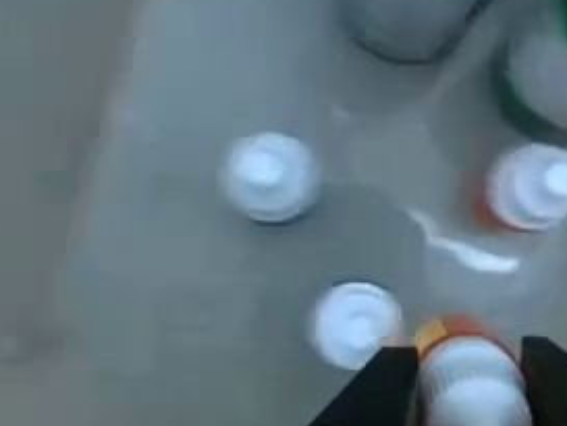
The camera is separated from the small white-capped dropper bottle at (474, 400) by 3.3 inches.
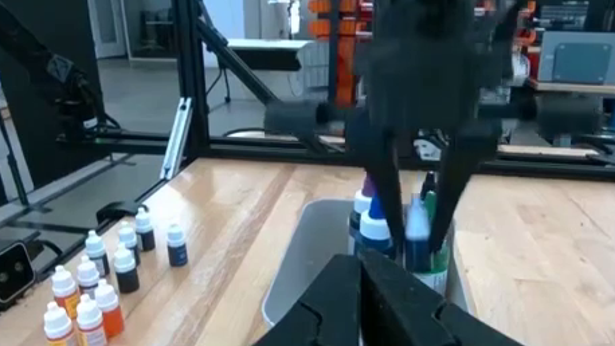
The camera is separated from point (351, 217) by 15.2 inches.
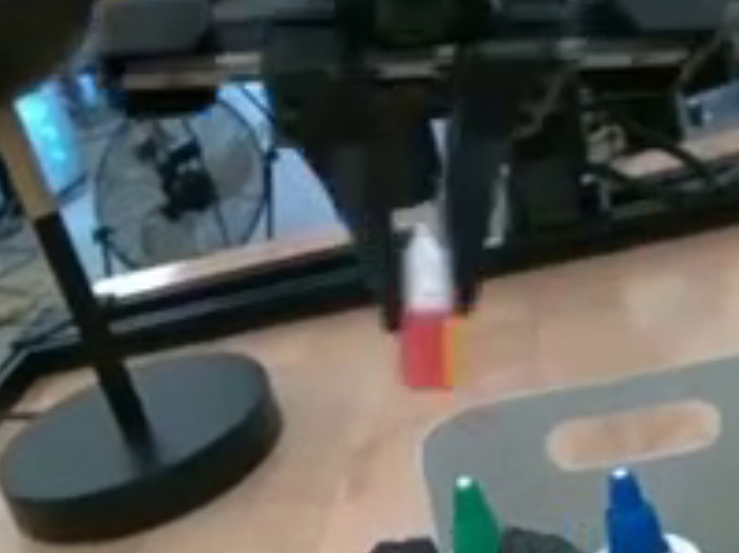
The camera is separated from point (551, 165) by 29.7 inches.
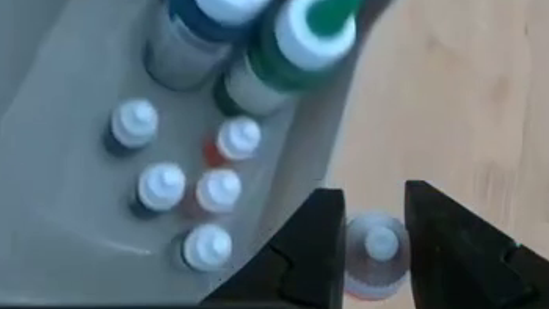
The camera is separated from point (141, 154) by 9.6 inches.
